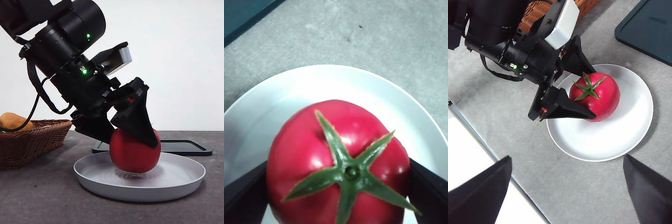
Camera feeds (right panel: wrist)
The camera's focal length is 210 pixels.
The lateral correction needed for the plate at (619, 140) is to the right.
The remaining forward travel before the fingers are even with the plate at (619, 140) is 0.199 metres.
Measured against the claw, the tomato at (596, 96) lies right.
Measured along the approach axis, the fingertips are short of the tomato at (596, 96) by 0.193 metres.
